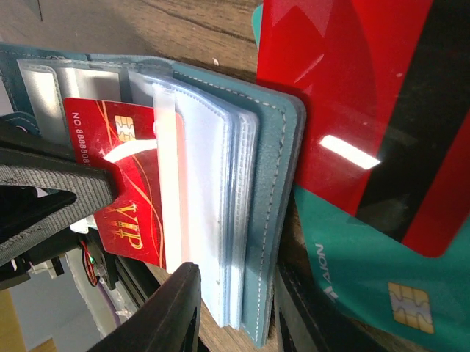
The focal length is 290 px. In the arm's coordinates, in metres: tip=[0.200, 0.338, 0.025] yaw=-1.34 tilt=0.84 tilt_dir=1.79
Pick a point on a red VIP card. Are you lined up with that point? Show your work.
Red VIP card: pixel (110, 131)
Spot straight below the gripper: (242, 276)
Offset right in the picture ≈ -0.062 m
Offset up in the picture ≈ 0.040 m
Picture right, in the arm's axes = (cos(yaw), sin(yaw)) = (cos(-1.34), sin(-1.34)) = (0.229, -0.973)
Picture up, in the arm's axes = (-sin(yaw), cos(yaw)) = (0.973, 0.229)
Move = offset right × picture right + offset up × picture up = -0.062 × (0.229, -0.973) + 0.040 × (0.973, 0.229) = (0.025, 0.069) m
Target = tip + move = (0.200, 0.338) + (0.025, 0.069) = (0.225, 0.407) m
Length of the move = √(0.025² + 0.069²) = 0.073 m
Lined up (within 0.02 m)? 0.073 ≥ 0.02, so no
